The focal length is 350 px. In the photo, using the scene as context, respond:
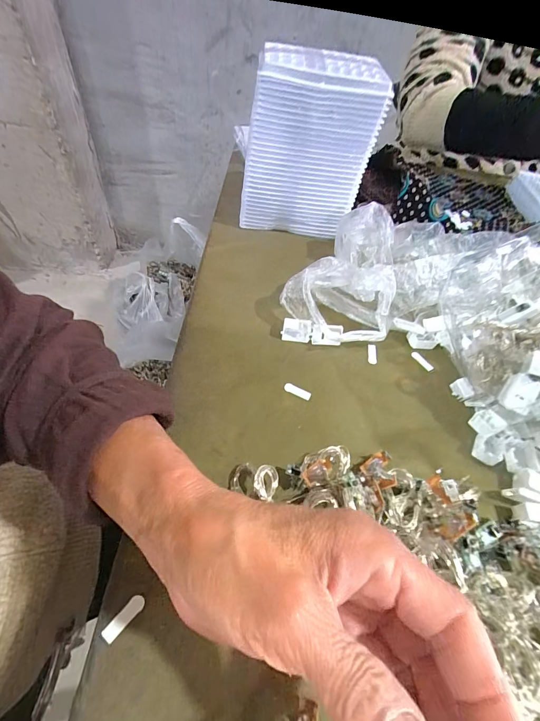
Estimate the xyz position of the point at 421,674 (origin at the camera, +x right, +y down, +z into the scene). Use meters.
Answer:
(0.058, 0.119, 0.133)

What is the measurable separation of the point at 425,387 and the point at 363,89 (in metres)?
0.273

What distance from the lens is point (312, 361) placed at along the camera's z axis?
314mm

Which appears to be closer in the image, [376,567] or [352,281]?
[376,567]

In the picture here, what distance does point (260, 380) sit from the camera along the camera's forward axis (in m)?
0.297

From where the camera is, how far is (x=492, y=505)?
0.254 metres

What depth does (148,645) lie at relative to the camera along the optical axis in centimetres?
18.4

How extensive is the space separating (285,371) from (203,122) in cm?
122.7

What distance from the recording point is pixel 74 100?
1047 mm

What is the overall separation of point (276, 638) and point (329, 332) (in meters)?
0.242

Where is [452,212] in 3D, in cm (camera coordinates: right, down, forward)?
(26.1, -21.2, 50.2)

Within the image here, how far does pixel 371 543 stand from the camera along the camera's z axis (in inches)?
5.36

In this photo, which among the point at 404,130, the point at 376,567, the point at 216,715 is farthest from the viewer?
the point at 404,130

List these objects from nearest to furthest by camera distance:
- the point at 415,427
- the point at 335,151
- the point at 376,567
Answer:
the point at 376,567 < the point at 415,427 < the point at 335,151

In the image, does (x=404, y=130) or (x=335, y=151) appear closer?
(x=335, y=151)

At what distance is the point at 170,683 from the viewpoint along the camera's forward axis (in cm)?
17.7

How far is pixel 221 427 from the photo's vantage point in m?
0.267

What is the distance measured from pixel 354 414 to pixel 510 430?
0.120 m

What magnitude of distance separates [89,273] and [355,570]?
1.503m

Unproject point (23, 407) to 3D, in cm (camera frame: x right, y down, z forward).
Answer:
(-15.2, 2.9, 21.6)

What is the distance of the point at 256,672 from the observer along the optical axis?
18.0 centimetres

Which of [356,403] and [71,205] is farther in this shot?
[71,205]

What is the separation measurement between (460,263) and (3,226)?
143.9cm
